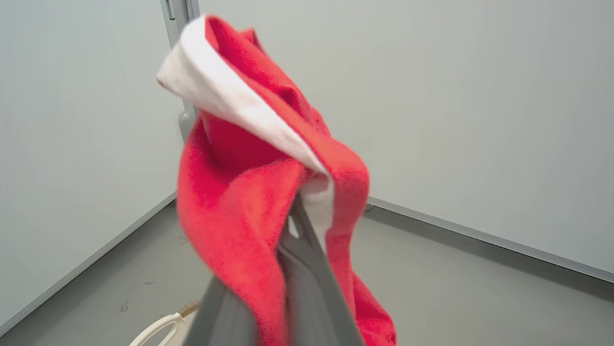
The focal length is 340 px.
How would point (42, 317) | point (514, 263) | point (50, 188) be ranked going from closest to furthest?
point (50, 188) < point (42, 317) < point (514, 263)

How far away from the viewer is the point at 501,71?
0.515 meters

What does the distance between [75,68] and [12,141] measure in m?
0.139

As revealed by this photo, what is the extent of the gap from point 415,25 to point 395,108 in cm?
14.1

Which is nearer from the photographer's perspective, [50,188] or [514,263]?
[50,188]

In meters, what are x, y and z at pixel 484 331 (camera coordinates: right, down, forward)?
(0.295, 0.265, 0.605)

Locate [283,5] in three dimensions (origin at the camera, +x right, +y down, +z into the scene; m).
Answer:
(-0.042, -0.302, 0.599)

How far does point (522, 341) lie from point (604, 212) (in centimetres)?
24.0

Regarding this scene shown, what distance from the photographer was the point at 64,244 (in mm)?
527

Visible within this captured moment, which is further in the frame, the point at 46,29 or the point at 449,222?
the point at 449,222

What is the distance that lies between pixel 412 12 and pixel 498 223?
39.3 cm

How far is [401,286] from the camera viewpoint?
670 mm

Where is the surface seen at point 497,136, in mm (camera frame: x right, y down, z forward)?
(296, -57, 564)

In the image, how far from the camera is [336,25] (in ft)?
1.901

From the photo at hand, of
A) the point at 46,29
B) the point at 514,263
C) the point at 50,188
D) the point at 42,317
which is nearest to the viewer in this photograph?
the point at 46,29

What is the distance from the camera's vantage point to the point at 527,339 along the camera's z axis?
0.597m

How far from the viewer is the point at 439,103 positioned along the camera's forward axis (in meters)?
0.575

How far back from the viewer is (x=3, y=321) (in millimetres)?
468

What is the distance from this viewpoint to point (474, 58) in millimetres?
520

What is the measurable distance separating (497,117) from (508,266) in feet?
1.109

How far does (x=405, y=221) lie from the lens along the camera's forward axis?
28.85 inches

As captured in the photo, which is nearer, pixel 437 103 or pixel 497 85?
pixel 497 85

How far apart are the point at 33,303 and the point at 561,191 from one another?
872mm
